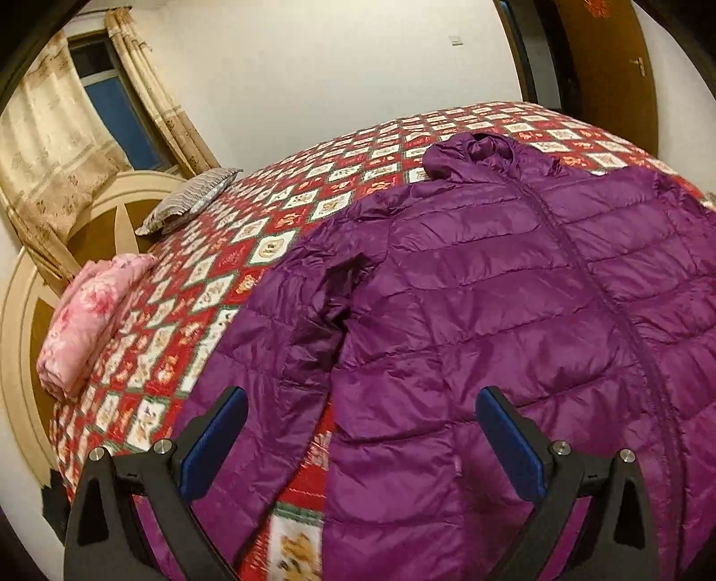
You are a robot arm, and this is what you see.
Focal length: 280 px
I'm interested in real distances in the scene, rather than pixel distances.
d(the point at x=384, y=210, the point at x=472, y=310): 19.7 centimeters.
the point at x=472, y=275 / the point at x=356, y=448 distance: 16.3 centimeters.
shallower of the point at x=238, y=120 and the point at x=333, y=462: The point at x=333, y=462.
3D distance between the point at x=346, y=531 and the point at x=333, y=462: 4.7 centimeters.
